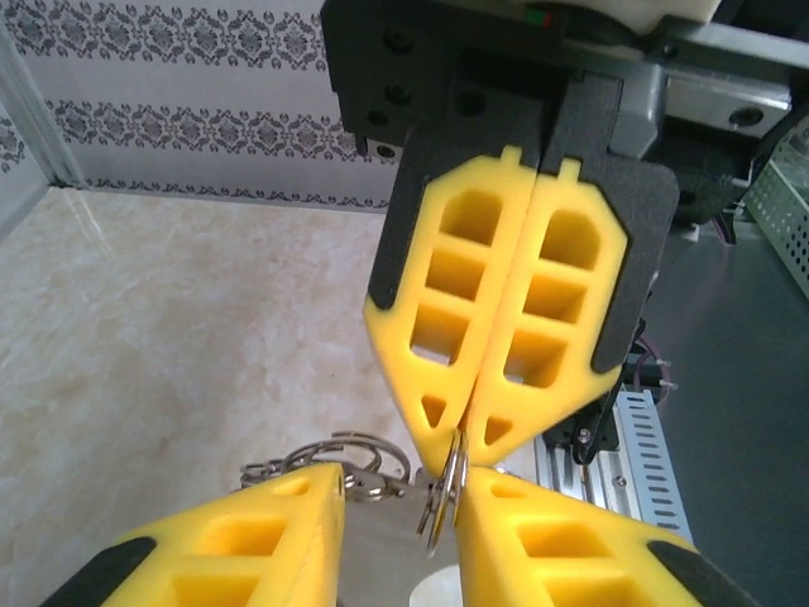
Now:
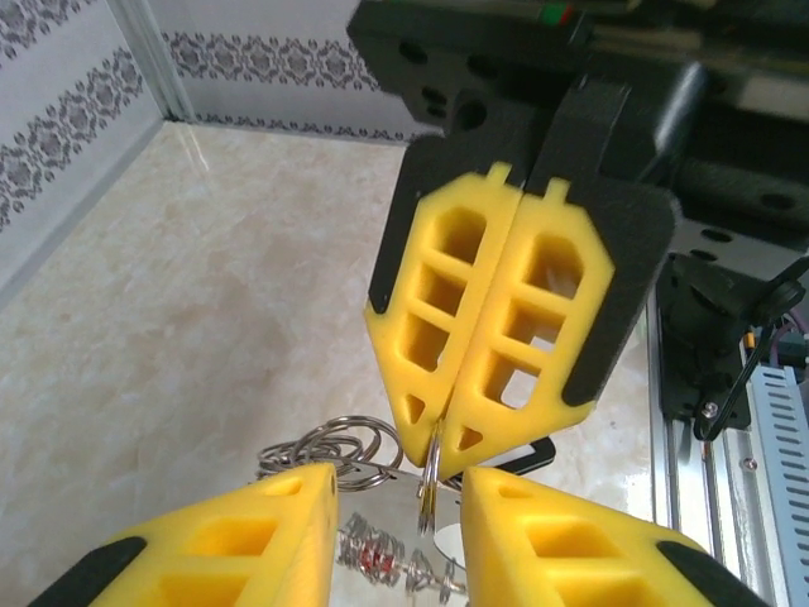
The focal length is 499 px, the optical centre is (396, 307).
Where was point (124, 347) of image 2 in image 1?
[0, 427]
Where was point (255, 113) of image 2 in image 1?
[150, 177]
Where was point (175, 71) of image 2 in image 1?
[61, 137]
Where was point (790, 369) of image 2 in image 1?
[648, 392]
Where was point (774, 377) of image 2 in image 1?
[636, 400]
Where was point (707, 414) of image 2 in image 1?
[582, 439]
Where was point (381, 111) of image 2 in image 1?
[276, 174]
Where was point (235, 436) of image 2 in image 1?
[128, 512]
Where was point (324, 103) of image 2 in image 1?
[219, 167]
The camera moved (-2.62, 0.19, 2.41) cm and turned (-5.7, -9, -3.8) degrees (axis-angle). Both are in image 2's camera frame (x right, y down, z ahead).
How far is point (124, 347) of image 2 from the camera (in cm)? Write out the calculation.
In image 1: (0, 427)
Lens distortion: small
Without the rotation = (0, 427) rotated by (5.7, 9, 3.8) degrees = (115, 345)
Parallax in x = 115 - 124 = -9 px, too small to triangulate
Estimated depth ~ 52.8 cm
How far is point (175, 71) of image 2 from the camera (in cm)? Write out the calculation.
In image 1: (61, 137)
Lens distortion: small
Without the rotation = (61, 137) rotated by (5.7, 9, 3.8) degrees = (167, 78)
Parallax in x = 167 - 175 = -8 px, too small to triangulate
Estimated depth ~ 78.8 cm
